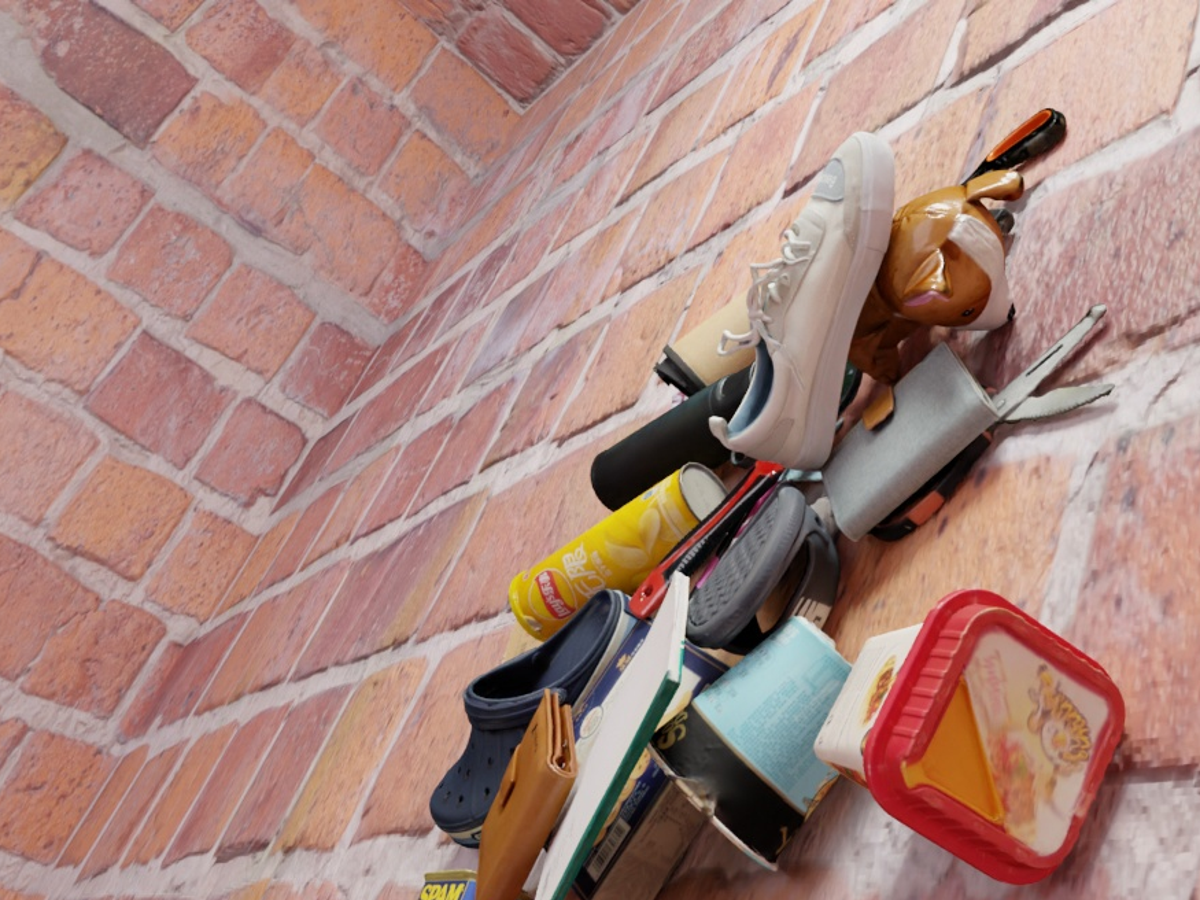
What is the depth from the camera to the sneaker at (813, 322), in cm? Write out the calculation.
Edge pixels: (856, 132), (764, 461)
Actual span across the line of sight ≈ 24.2 cm
Span in the image = √((856 - 764)² + (461 - 132)²) = 342 px
Focal length ≈ 1260 px
Distance = focal length · actual span / span in the image = 1260 · 24.2 / 342 = 89.2 cm
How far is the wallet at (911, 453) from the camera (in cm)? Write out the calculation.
Edge pixels: (833, 521), (981, 385)
Actual span across the line of sight ≈ 13.8 cm
Span in the image = √((981 - 833)² + (521 - 385)²) = 201 px
Distance = focal length · actual span / span in the image = 1260 · 13.8 / 201 = 86.5 cm
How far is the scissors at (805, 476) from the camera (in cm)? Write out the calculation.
Edge pixels: (838, 419), (838, 533)
Actual span across the line of sight ≈ 9.4 cm
Span in the image = 533 - 419 = 114 px
Distance = focal length · actual span / span in the image = 1260 · 9.4 / 114 = 103.9 cm
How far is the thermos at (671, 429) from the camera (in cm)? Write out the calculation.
Edge pixels: (590, 482), (749, 382)
Actual span across the line of sight ≈ 16.7 cm
Span in the image = √((749 - 590)² + (482 - 382)²) = 188 px
Distance = focal length · actual span / span in the image = 1260 · 16.7 / 188 = 111.9 cm
